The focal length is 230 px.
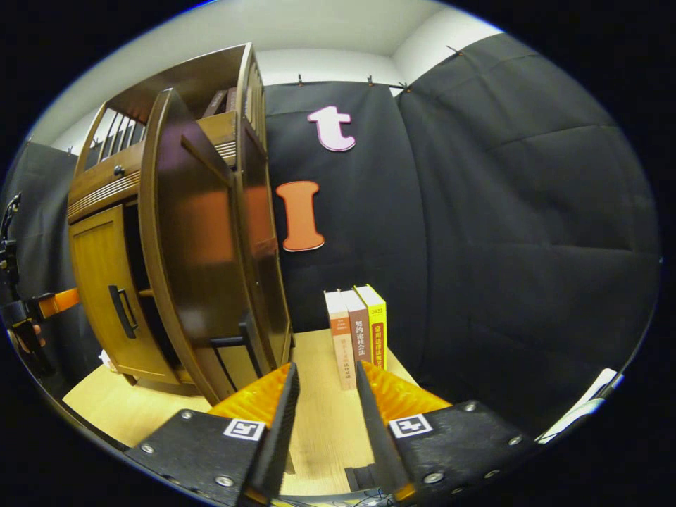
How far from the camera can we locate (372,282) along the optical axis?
1.039 meters

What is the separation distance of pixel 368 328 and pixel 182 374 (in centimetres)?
54.3

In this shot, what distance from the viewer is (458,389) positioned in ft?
2.722

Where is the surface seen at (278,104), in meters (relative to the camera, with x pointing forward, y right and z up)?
(0.876, -0.282, 0.858)

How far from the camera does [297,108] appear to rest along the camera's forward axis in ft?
2.939

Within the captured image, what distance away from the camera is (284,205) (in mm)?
921

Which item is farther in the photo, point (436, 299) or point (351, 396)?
point (436, 299)

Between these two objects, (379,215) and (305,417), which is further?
(379,215)

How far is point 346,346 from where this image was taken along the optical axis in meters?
0.508

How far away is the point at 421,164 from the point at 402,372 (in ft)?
3.404

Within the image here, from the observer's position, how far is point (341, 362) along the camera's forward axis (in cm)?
52.1

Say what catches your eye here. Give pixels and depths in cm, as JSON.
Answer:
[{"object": "tabletop", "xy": [321, 422], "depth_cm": 40.4}]

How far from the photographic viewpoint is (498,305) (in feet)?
2.238

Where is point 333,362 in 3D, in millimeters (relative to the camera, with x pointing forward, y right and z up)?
(699, -10, -430)

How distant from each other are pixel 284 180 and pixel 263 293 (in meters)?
0.651

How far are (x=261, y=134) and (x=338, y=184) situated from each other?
0.422 metres

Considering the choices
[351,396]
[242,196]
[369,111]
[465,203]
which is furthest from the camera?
[369,111]

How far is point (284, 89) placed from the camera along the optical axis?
0.879m
